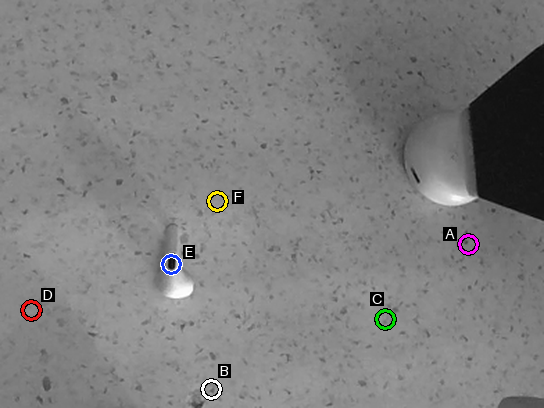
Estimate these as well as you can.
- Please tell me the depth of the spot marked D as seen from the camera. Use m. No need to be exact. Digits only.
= 0.21
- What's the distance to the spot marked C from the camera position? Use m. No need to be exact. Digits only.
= 0.27
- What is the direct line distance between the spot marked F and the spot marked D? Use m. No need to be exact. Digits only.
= 0.10
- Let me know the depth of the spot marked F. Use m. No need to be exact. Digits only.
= 0.26
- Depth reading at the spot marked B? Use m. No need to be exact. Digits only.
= 0.23
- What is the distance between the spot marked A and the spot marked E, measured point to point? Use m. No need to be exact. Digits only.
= 0.17
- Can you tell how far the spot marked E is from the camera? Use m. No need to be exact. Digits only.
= 0.23
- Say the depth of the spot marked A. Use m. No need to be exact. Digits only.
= 0.30
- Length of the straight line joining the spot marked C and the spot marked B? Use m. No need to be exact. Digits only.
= 0.09
